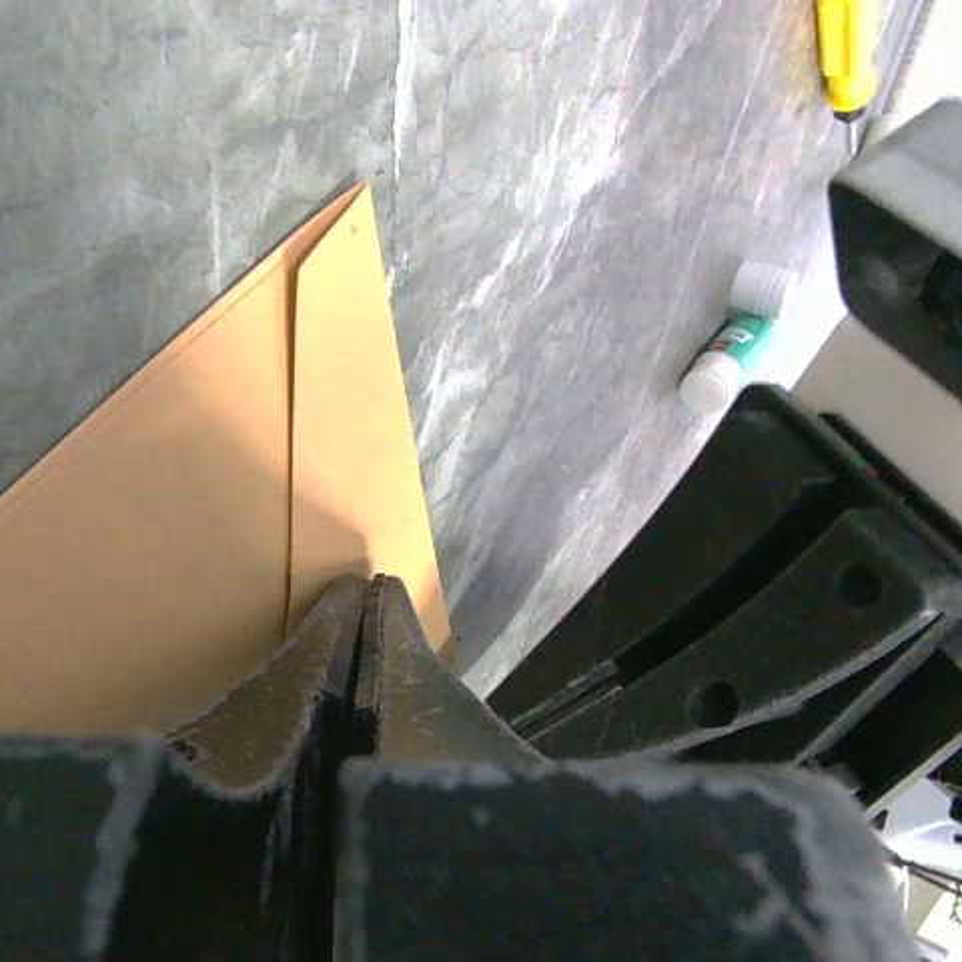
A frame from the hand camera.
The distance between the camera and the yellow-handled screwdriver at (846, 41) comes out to 313 millimeters.
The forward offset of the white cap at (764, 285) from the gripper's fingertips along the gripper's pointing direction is 192 millimeters.
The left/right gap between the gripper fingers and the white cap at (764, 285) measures 146 millimeters to the right.
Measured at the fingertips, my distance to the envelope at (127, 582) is 54 millimeters.
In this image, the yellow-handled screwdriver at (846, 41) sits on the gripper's right.
